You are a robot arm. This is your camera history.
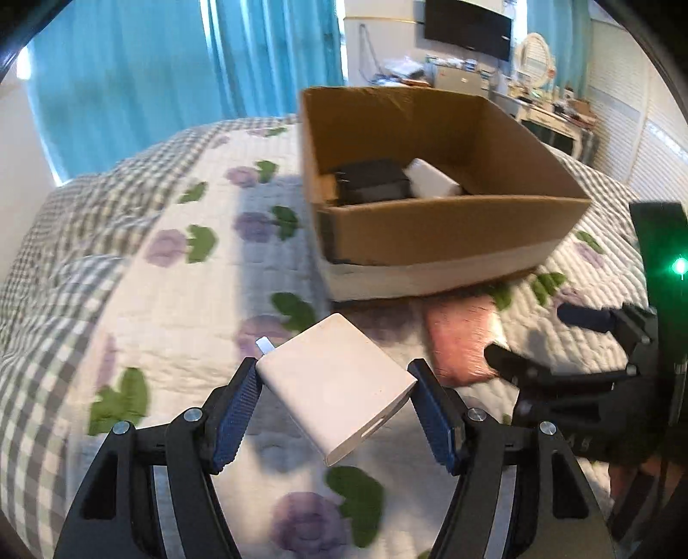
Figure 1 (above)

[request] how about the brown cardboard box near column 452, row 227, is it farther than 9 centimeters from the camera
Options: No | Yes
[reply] Yes
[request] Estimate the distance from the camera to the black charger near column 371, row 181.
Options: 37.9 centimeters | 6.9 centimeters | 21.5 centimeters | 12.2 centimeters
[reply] 21.5 centimeters
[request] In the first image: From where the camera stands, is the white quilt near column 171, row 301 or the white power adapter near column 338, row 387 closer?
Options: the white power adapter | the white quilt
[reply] the white power adapter
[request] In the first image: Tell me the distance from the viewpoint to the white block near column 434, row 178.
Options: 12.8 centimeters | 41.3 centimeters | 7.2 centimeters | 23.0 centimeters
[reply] 23.0 centimeters
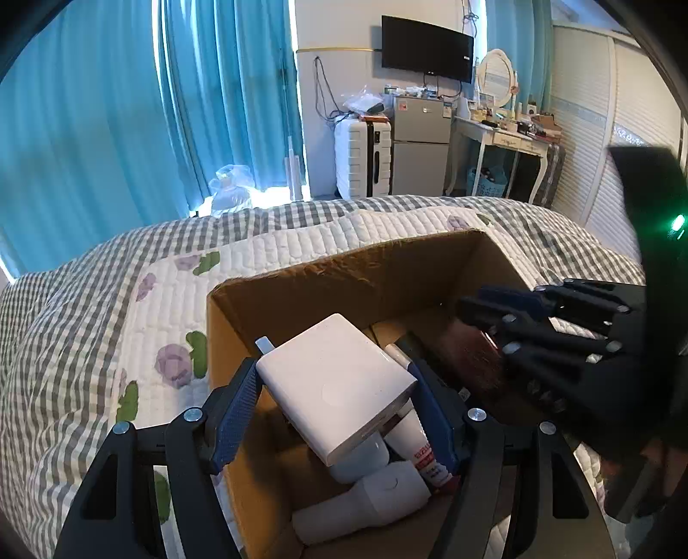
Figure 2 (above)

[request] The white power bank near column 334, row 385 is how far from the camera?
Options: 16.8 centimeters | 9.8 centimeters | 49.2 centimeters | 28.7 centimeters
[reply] 9.8 centimeters
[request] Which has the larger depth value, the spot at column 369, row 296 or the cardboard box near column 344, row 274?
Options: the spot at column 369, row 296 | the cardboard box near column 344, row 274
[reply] the spot at column 369, row 296
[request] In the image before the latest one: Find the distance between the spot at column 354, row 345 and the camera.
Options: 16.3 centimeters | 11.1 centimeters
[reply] 11.1 centimeters
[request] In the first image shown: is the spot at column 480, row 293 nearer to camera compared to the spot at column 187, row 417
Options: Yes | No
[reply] No
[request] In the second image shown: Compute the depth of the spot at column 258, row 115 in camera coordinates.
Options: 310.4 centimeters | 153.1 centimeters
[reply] 153.1 centimeters
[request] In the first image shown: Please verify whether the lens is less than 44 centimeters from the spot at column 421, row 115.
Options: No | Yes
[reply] Yes
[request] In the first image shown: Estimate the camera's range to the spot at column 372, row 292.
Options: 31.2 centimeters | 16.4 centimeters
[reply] 16.4 centimeters
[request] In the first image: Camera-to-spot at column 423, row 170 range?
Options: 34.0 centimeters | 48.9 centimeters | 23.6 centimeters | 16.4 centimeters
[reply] 23.6 centimeters
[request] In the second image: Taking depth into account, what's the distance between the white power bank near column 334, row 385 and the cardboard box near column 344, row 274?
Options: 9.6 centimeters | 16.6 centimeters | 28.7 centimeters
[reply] 9.6 centimeters
